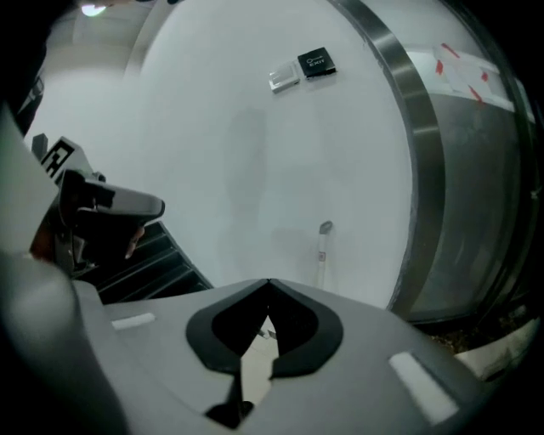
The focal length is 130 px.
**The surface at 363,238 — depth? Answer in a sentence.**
The range from the camera to the surface at 363,238 is 307 millimetres.

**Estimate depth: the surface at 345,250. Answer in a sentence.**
The surface at 345,250 has a depth from the camera of 343 millimetres.

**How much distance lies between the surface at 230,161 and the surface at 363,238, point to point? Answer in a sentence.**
The actual distance between the surface at 230,161 and the surface at 363,238 is close to 509 millimetres.

